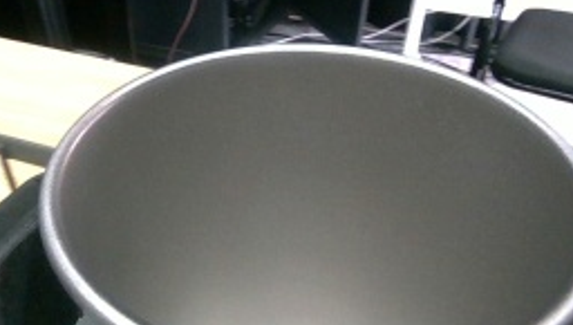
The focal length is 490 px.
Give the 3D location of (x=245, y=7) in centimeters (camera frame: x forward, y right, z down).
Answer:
(180.5, -15.7, -57.3)

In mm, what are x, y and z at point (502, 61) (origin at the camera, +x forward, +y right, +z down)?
(923, 392, -184)

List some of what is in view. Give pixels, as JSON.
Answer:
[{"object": "cup", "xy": [323, 236]}]

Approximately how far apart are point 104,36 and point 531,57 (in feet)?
3.632

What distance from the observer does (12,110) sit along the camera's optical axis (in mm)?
384

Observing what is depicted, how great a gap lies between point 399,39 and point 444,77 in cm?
195.6

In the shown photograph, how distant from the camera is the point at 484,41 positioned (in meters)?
0.978

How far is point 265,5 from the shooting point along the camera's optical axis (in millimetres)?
1892

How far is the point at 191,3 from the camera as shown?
137.8 cm

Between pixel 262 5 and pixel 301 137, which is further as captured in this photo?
pixel 262 5

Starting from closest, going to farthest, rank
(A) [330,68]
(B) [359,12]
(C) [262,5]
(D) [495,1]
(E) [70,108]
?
(A) [330,68] < (E) [70,108] < (D) [495,1] < (B) [359,12] < (C) [262,5]

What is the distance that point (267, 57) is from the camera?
0.106 meters

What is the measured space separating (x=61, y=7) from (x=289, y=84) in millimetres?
1446

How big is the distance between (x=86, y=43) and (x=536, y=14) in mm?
1199

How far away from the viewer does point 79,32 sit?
142.6 centimetres

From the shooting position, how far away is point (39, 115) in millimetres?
379

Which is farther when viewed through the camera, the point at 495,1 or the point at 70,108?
the point at 495,1

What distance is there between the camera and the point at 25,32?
1.362 m
